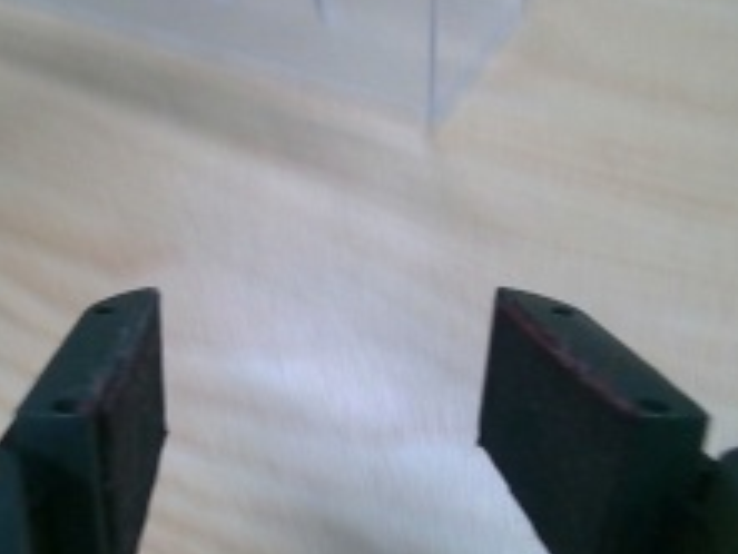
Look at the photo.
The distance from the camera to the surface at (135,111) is 220mm.
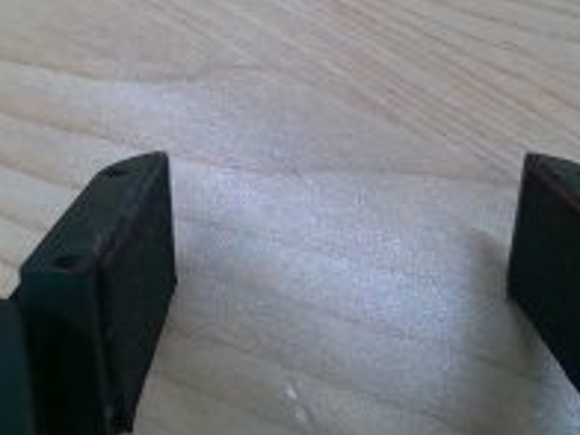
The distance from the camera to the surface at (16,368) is 59mm.
